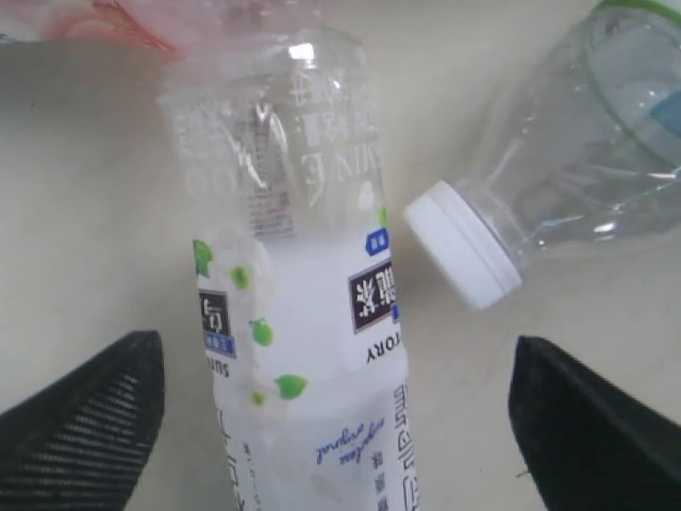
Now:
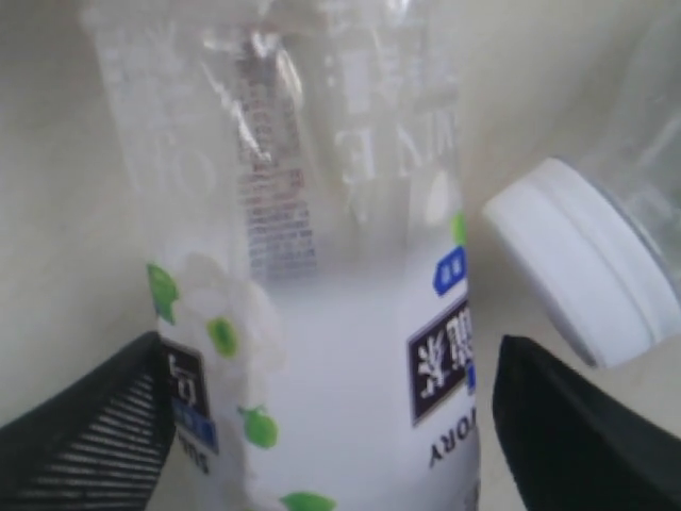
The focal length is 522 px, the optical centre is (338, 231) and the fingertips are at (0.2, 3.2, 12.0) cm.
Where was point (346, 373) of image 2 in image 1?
[312, 296]
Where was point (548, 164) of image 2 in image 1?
[438, 184]
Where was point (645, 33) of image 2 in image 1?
[496, 98]
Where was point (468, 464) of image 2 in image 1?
[395, 367]
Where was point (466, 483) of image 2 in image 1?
[394, 381]
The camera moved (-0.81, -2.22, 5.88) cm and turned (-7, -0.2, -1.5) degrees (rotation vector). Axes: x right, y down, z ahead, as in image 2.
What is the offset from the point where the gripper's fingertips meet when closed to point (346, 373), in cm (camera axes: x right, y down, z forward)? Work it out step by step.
Match in image 1: (312, 296)
Lens distortion: small
With the camera's turn undone = (312, 296) rotated by (7, 0.2, 1.5) degrees = (313, 231)
Shift in y = 231 − 373 = -142 px
Pixels from centre = 231 − 231 = 0 px
Depth = (focal length × move down − pixels from centre × move ahead) / shift = (522 × (-2.22) − 0 × 5.88) / (-142) = (-1158.84 − 0) / (-142) = -1158.84 / (-142) = 8.2 cm
Right of the camera = (x − centre x) × depth / focal length = (346 − 338) × 8.2 / 522 = 0.1 cm
Down from the camera = (y − centre y) × depth / focal length = (373 − 231) × 8.2 / 522 = 2.2 cm
Offset = (right, down, depth) − fingertips = (0.1, 2.2, 8.2) − (0.2, 3.2, 12.0) = (-0.1, -1.0, -3.8) cm
Would the fingertips close on that exact spot? no
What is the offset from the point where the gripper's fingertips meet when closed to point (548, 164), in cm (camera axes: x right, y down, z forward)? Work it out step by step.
Match in image 1: (438, 184)
Lens distortion: small
With the camera's turn undone = (438, 184) rotated by (7, 0.2, 1.5) degrees = (444, 121)
Shift in x = 444 − 548 = -104 px
Pixels from centre = 444 − 338 = 106 px
Depth = (focal length × move right − pixels from centre × move ahead) / shift = (522 × (-0.81) − 106 × 5.88) / (-104) = (-422.82 − 623.28) / (-104) = -1046.1 / (-104) = 10.1 cm
Right of the camera = (x − centre x) × depth / focal length = (548 − 338) × 10.1 / 522 = 4.1 cm
Down from the camera = (y − centre y) × depth / focal length = (164 − 231) × 10.1 / 522 = -1.3 cm
Offset = (right, down, depth) − fingertips = (4.1, -1.3, 10.1) − (0.2, 3.2, 12.0) = (3.9, -4.5, -1.9) cm
Would the fingertips close on that exact spot? no
